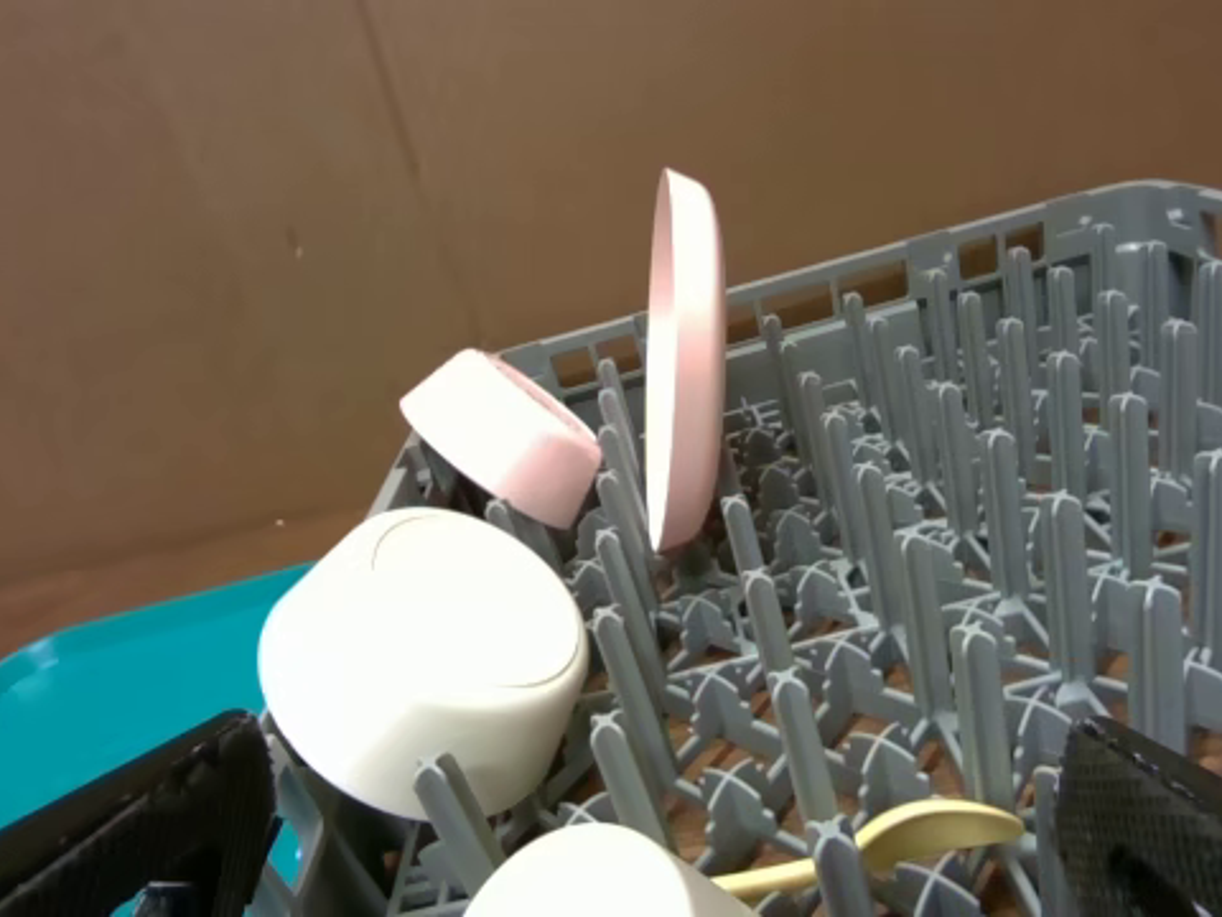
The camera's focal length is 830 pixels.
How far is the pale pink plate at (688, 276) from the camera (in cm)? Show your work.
Physical size ≈ 15.8 cm
Edges: (681, 544), (691, 180)
Size in the image = √((691 - 681)² + (544 - 180)²) = 364 px
Depth = focal length × physical size / size in the image = 830 × 15.8 / 364 = 36.0 cm
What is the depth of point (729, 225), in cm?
56.6
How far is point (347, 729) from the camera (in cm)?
25.7
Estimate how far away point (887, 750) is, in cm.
27.5
